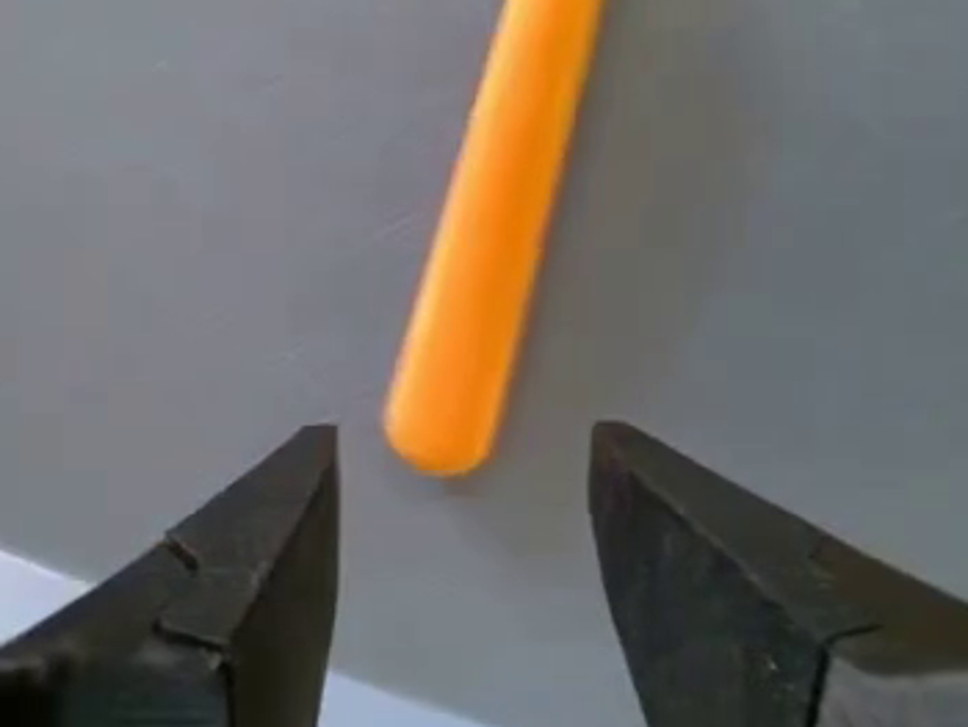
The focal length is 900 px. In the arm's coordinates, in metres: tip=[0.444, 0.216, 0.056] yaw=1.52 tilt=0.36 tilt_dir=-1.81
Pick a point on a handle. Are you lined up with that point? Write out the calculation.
Handle: pixel (468, 319)
Spot straight below the gripper: (557, 324)
Error right in the picture ≈ -0.014 m
Error up in the picture ≈ 0.002 m
Picture right, in the arm's axes = (cos(yaw), sin(yaw)) = (cos(1.52), sin(1.52)) = (0.051, 0.999)
Picture up, in the arm's axes = (-sin(yaw), cos(yaw)) = (-0.999, 0.051)
Move = error right × picture right + error up × picture up = -0.014 × (0.051, 0.999) + 0.002 × (-0.999, 0.051) = (-0.003, -0.014) m
Target = tip + move = (0.444, 0.216) + (-0.003, -0.014) = (0.441, 0.202) m
Distance to move = √((-0.003)² + (-0.014)²) = 0.014 m
Lined up (within 0.02 m)? 0.014 < 0.02, so yes
